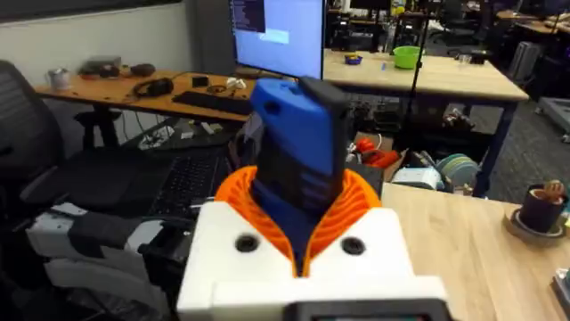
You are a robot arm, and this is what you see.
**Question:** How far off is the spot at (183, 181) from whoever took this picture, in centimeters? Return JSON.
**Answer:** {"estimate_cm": 90.3}

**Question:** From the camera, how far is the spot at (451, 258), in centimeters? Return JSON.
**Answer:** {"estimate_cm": 68.2}

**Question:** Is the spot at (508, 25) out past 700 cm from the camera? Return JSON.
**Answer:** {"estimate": false}

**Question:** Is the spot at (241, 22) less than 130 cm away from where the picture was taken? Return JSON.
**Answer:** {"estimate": false}

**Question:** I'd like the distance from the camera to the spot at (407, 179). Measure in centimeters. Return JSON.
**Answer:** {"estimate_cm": 98.9}

